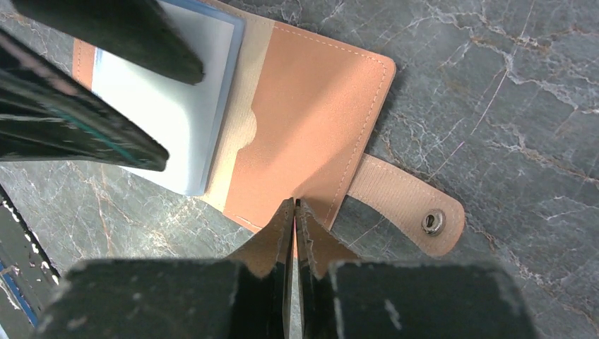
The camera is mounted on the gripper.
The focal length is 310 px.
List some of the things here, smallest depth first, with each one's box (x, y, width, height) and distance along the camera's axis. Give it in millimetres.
- tan leather wallet: [73, 0, 392, 256], 144 mm
- white plastic card case: [92, 0, 152, 196], 159 mm

